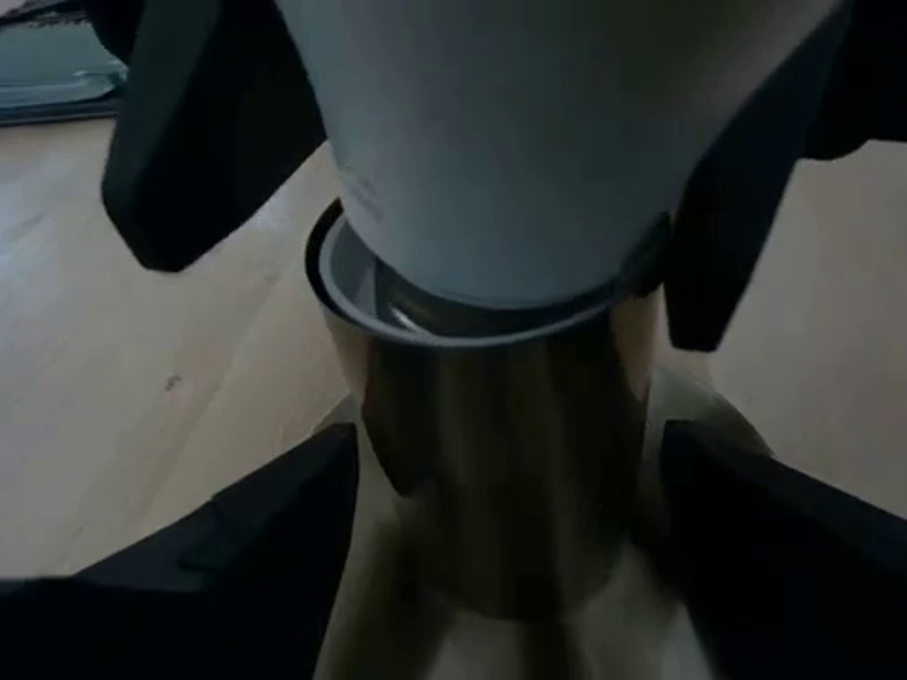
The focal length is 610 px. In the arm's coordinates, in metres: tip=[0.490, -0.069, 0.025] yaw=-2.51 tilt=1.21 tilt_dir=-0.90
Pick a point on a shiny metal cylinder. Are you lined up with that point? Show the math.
Shiny metal cylinder: at (490, 471)
Spot straight below the gripper: (518, 530)
Offset right in the picture ≈ -0.004 m
Offset up in the picture ≈ -0.017 m (measured parallel to the ground, though from here the point appears above the landing spot)
Picture right, in the arm's axes = (cos(yaw), sin(yaw)) = (cos(-2.51), sin(-2.51)) = (-0.807, -0.590)
Picture up, in the arm's axes = (-sin(yaw), cos(yaw)) = (0.590, -0.807)
Move = offset right · picture right + offset up · picture up = -0.004 · (-0.807, -0.590) + (-0.017) · (0.590, -0.807) = (-0.007, 0.016) m
Goal = tip + move = (0.490, -0.069) + (-0.007, 0.016) = (0.483, -0.053) m
Distance to move = √((-0.007)² + 0.016²) = 0.017 m
Lined up (within 0.02 m)? 0.017 < 0.02, so yes
